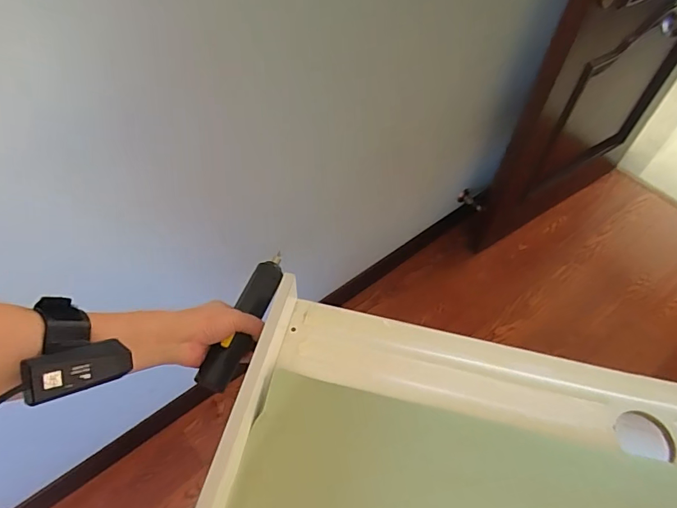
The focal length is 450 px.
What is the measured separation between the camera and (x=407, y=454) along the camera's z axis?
0.455m

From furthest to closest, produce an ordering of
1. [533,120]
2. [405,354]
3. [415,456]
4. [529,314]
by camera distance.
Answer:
[529,314] > [533,120] > [405,354] > [415,456]

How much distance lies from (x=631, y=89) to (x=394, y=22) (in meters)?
0.958

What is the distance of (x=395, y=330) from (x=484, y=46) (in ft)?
2.660

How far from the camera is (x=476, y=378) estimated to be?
500 millimetres

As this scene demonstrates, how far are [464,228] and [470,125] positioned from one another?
0.386 metres

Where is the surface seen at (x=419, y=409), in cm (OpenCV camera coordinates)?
(8.7, 16.7, 47.8)

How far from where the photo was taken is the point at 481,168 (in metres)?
1.395

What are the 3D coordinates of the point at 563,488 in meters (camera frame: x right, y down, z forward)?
(0.223, 0.232, 0.440)

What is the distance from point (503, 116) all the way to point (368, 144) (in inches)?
15.44

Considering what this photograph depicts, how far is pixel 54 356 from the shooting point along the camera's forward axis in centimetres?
33.0

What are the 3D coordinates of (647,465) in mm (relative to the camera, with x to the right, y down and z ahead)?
(311, 212, 448)

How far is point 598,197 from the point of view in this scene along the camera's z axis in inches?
66.15

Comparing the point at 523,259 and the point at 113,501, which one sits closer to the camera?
the point at 113,501

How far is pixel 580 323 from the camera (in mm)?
1356

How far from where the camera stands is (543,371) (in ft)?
1.658

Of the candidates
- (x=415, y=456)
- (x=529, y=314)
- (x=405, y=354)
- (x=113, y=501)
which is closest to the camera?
(x=415, y=456)

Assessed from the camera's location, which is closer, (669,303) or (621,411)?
(621,411)

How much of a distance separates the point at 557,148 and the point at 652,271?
541mm

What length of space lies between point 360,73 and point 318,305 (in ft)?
2.126

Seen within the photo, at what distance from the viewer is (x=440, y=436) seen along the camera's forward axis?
0.465 m

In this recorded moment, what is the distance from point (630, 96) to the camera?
1406 millimetres
